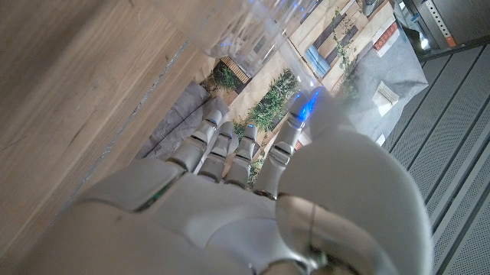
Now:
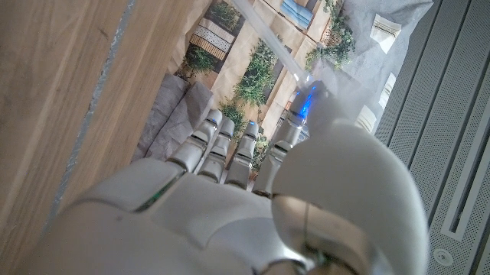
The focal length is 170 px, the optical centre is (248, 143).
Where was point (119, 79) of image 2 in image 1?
[161, 88]
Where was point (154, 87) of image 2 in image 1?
[179, 91]
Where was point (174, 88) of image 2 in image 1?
[196, 95]
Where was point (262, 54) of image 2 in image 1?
[280, 88]
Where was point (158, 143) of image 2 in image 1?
[169, 141]
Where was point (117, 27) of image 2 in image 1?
[176, 53]
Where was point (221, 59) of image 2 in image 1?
[244, 82]
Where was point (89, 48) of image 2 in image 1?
[154, 69]
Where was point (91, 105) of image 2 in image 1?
[136, 108]
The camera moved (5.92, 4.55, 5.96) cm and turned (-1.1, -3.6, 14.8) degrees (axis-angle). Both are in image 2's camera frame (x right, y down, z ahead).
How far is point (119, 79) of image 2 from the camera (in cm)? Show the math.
Match in image 1: (161, 88)
Lens distortion: small, but non-square pixels can throw off triangulation
Estimated depth ≈ 33.9 cm
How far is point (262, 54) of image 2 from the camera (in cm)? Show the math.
Match in image 1: (280, 88)
Lens distortion: small, but non-square pixels can throw off triangulation
Estimated depth ≈ 60.5 cm
